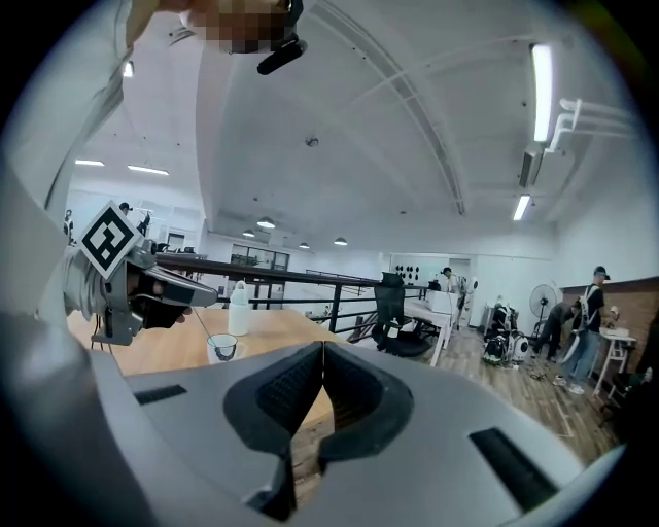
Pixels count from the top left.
<question>How far back from the lens is the point at 414,226 (meters)?</question>
<answer>4.63 metres</answer>
<question>i need the depth for the point at 444,169
Use meters.</question>
<answer>2.27 metres</answer>
<question>The point at 321,243 is how far from the point at 228,218 (meters)?</question>
<answer>3.74 metres</answer>
<question>Estimate the distance between the camera and the point at 317,287. Use meters.</question>
<answer>6.64 metres</answer>
